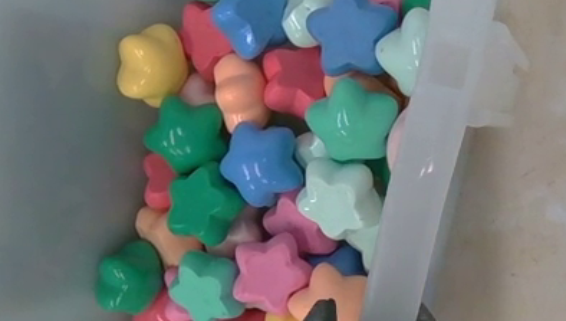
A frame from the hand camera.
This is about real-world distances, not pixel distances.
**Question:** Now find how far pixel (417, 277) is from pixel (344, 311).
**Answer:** 6.3cm

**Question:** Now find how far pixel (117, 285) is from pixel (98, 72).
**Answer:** 6.4cm

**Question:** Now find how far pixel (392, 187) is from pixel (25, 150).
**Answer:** 10.5cm

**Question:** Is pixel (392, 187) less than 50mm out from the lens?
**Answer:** No

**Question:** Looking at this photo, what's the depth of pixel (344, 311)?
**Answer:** 16.9cm

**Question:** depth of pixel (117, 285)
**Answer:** 19.9cm

